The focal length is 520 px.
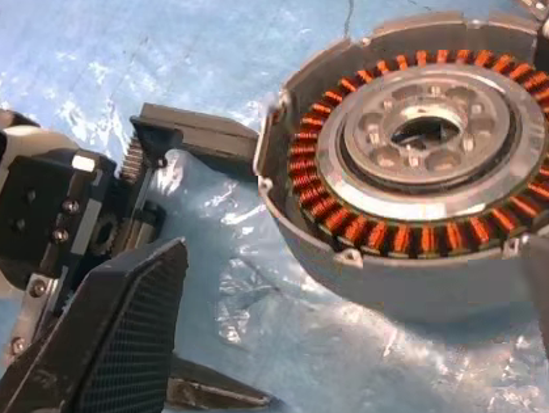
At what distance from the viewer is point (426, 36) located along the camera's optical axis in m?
0.170

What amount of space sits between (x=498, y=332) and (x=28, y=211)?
150 millimetres

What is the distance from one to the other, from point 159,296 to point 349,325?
107 millimetres

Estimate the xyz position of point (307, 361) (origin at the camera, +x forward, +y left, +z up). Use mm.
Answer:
(182, -12, -54)

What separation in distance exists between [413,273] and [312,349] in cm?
6.9

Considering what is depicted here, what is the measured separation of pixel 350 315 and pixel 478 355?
0.144ft

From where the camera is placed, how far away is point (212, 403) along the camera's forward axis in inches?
7.12

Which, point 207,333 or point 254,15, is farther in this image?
point 254,15

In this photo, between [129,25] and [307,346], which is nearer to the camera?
[307,346]

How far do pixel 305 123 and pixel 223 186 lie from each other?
7.3 cm

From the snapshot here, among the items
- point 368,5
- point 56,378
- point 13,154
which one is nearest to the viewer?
point 56,378

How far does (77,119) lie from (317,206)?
0.204 meters

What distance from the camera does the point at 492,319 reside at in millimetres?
158

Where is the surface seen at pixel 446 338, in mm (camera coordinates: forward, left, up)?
(163, -55, -42)

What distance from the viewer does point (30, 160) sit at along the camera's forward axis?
6.60 inches

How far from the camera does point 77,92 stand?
12.27 inches

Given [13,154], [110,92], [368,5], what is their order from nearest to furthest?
1. [13,154]
2. [368,5]
3. [110,92]

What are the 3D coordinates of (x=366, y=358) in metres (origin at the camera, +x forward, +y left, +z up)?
(0.173, -0.031, -0.051)

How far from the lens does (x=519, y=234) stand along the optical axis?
12.0cm

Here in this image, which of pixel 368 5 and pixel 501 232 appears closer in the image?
pixel 501 232

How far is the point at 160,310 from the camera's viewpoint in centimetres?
8.6

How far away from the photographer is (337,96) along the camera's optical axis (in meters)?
0.163

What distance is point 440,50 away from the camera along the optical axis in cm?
15.7
